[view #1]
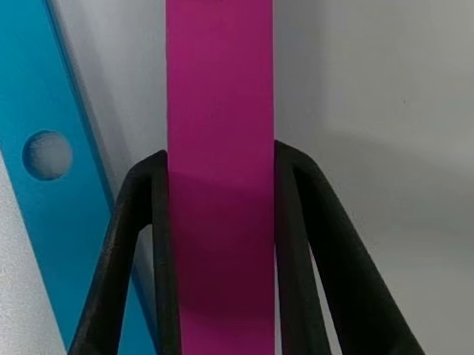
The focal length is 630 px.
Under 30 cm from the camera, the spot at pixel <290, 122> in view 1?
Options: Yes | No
Yes
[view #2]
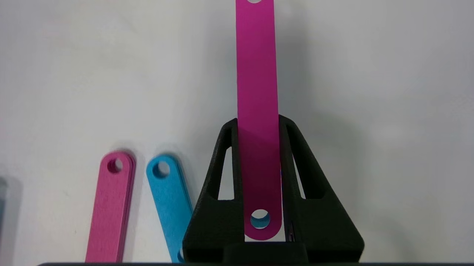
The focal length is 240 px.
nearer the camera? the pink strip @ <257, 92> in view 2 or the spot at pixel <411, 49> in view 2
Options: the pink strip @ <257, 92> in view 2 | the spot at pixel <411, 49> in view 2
the pink strip @ <257, 92> in view 2
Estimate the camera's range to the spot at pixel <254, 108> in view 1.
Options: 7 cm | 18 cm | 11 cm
11 cm
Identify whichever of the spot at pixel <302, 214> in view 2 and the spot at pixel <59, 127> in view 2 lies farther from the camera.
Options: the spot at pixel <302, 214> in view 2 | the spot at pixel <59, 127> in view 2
the spot at pixel <59, 127> in view 2
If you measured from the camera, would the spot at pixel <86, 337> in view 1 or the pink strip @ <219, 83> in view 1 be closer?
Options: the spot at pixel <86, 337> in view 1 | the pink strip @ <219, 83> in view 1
the spot at pixel <86, 337> in view 1
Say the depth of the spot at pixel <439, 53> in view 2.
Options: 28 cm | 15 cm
15 cm
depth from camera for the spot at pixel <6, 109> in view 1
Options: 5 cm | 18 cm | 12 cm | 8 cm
12 cm
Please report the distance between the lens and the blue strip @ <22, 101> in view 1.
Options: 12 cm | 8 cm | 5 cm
12 cm
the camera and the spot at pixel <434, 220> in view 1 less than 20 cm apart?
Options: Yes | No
Yes
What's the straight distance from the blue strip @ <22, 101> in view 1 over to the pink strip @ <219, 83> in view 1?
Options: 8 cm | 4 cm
4 cm
